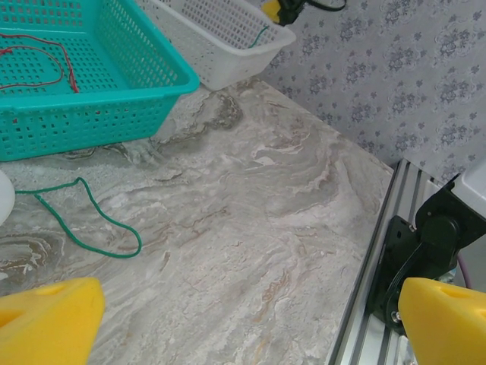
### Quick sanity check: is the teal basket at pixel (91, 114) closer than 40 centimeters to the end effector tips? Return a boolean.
true

